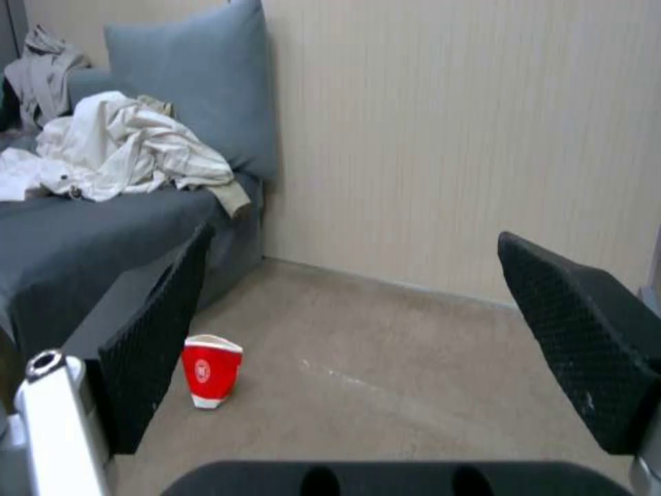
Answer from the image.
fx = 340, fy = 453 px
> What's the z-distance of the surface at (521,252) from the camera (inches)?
4.6 in
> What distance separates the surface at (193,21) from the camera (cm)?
105.2 cm
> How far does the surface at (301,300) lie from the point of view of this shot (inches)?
41.7 in
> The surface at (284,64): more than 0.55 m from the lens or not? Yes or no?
yes
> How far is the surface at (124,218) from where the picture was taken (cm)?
78.0 cm
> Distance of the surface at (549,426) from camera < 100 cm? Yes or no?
yes
